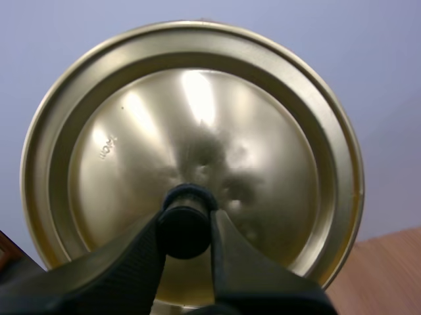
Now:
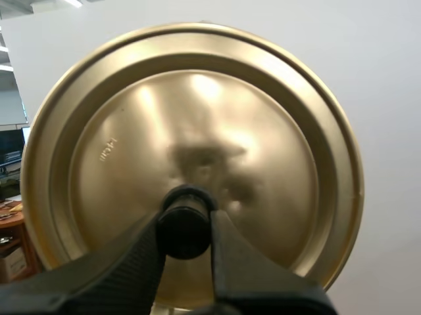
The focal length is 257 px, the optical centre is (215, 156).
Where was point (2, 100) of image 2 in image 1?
out of view
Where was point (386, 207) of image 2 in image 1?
[363, 83]
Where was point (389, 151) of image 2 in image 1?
[364, 9]
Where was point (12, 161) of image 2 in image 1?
out of view
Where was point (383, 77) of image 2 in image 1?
out of view
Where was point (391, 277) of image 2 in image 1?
[369, 158]
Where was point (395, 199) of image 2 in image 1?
[372, 71]
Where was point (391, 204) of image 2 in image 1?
[367, 78]
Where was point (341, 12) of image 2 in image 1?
out of view
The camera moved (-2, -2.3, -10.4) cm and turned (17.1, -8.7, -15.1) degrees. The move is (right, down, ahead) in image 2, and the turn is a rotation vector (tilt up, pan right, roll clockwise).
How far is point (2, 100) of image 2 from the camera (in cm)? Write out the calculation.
In image 1: out of view, so can't triangulate
Depth ≈ 285.2 cm
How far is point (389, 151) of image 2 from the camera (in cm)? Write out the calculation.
In image 1: (364, 9)
Lens distortion: small
With the camera's turn undone = (364, 9) rotated by (-17.1, 8.7, 15.1) degrees = (428, 135)
Shift in x = 428 − 389 = 39 px
Pixels from centre = 428 − 215 = 213 px
Depth = (focal length × move right − pixels from centre × move ahead) ÷ shift = (257 × (-2) − 213 × (-10.4)) ÷ 39 = (-514 − (-2215.2)) ÷ 39 = 1701.2 ÷ 39 = 43.6 cm
